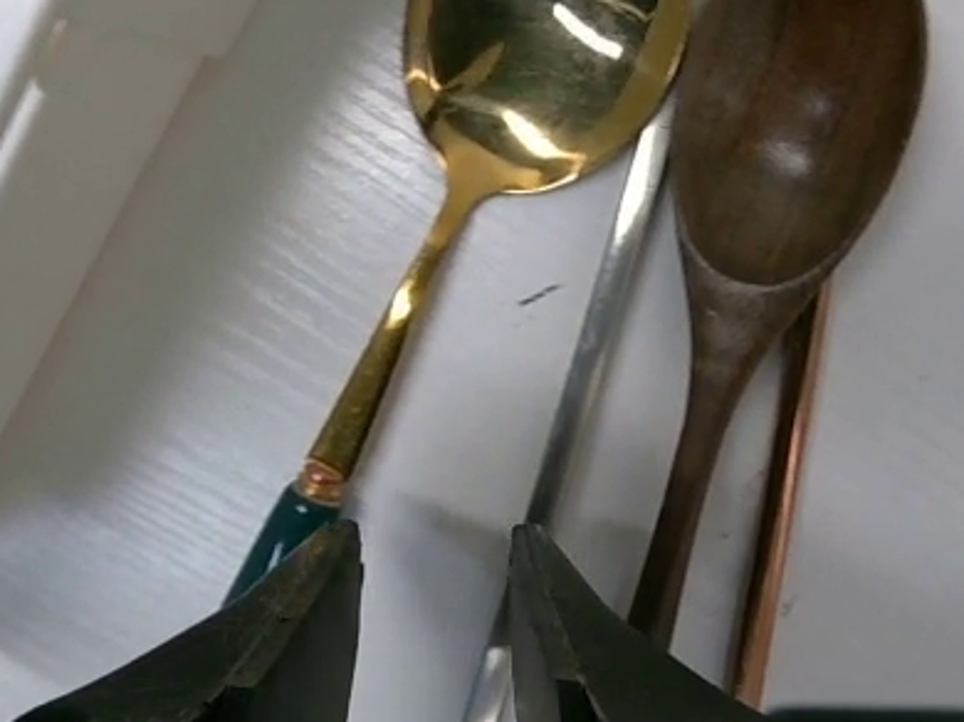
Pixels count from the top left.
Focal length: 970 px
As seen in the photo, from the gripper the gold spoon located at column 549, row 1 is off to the right.
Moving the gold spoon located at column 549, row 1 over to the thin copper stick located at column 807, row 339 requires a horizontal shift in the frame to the right.
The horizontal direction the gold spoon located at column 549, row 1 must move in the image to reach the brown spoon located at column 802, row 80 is right.
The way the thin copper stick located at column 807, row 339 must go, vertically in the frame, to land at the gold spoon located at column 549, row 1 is up.
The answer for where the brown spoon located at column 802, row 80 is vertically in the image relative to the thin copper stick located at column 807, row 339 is up.
